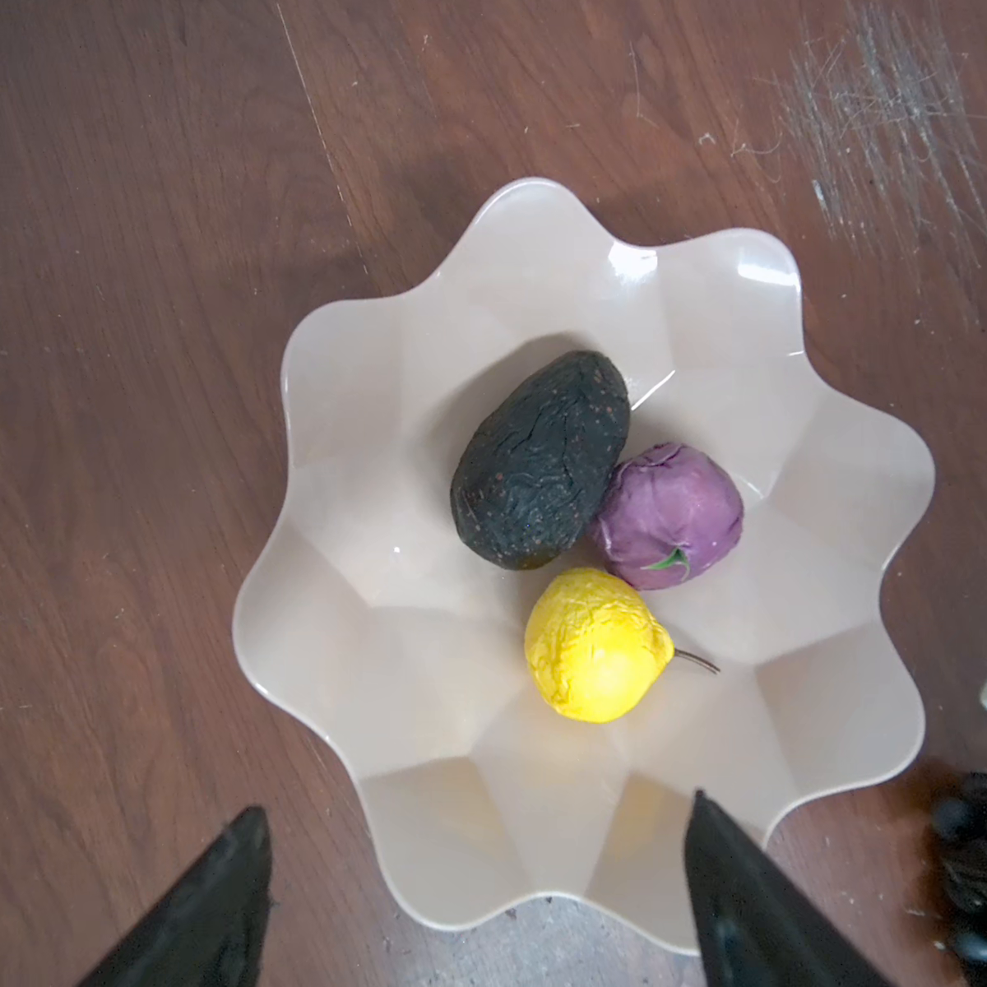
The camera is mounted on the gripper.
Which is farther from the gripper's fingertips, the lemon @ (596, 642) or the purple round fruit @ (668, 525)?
purple round fruit
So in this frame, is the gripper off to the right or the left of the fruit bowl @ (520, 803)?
left
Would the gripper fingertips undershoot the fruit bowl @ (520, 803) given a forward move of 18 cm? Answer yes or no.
No
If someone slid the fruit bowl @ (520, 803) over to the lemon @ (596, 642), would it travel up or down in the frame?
up
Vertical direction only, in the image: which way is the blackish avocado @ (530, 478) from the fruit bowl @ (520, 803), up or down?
up
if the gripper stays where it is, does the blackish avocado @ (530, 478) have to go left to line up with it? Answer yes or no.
Yes
